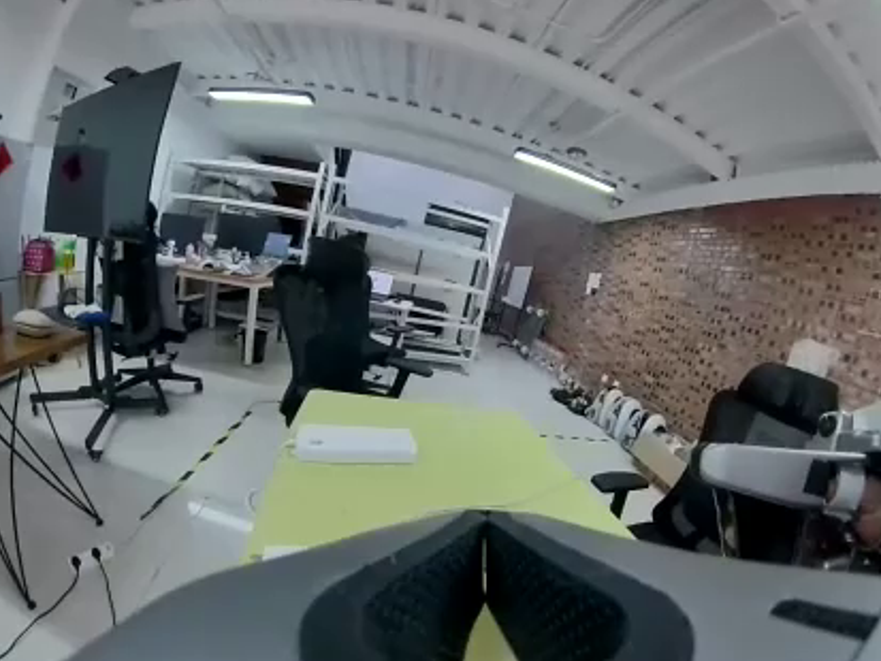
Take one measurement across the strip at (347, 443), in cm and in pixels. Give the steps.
Real span ≈ 22.0 cm
Edge pixels: (295, 442), (416, 446)
Apparent span = √((416 − 295)² + (446 − 442)²) = 121 px
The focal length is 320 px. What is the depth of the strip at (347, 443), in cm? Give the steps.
Distance from the camera = focal length × real span ÷ apparent span = 320 × 22.0 ÷ 121 = 58.2 cm
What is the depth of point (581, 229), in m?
4.802
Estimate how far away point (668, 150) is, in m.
2.562
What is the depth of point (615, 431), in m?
2.862
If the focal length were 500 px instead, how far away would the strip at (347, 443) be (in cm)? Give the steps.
Distance from the camera = focal length × real span ÷ apparent span = 500 × 22.0 ÷ 121 = 90.9 cm
